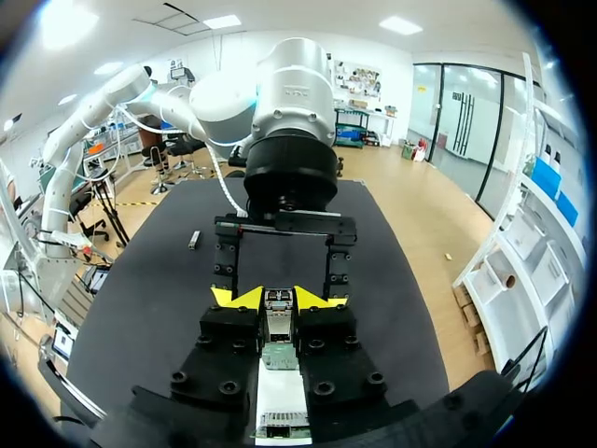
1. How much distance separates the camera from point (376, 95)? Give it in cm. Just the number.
315.8
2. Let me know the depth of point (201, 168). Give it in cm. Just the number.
255.9
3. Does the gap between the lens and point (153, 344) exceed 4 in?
Yes
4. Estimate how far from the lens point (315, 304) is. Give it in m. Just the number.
0.092
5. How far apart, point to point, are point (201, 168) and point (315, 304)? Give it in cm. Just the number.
285.5
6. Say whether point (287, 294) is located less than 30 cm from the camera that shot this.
Yes
